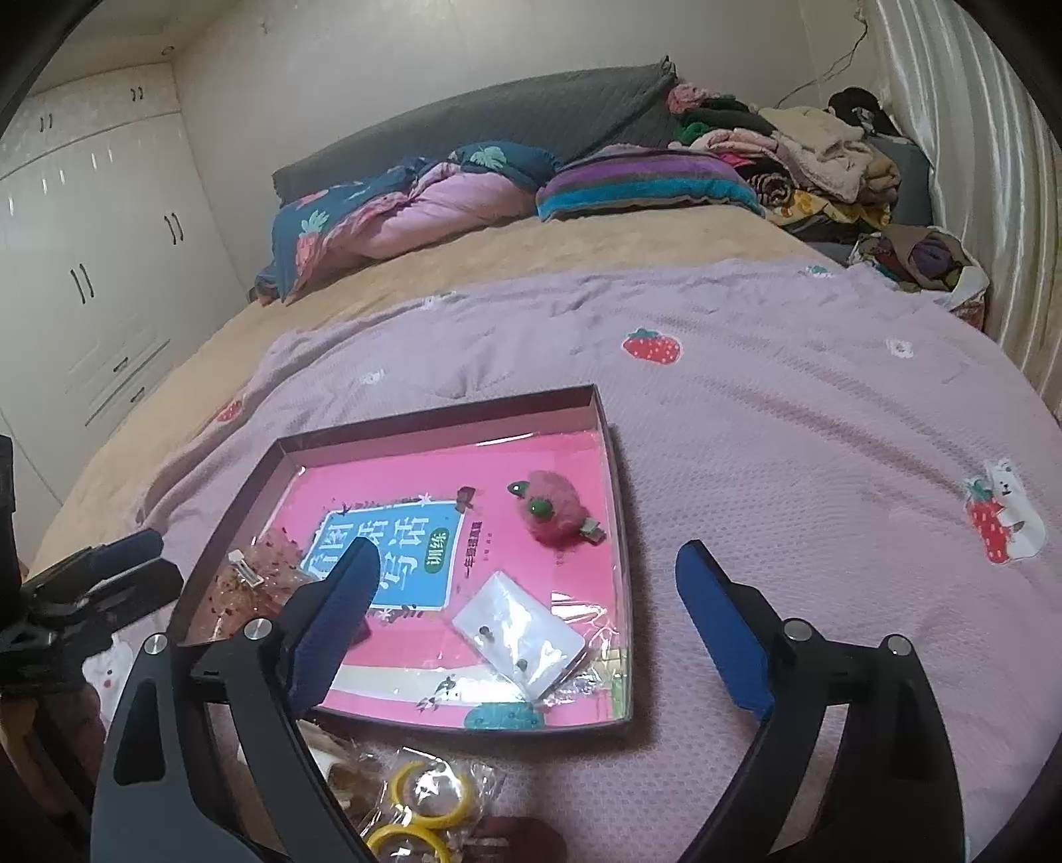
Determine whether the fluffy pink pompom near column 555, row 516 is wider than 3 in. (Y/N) N
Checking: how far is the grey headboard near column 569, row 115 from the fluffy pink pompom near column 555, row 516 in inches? 77.0 in
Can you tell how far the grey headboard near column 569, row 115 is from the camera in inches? 56.6 in
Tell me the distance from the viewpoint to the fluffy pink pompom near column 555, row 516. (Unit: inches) 8.8 in
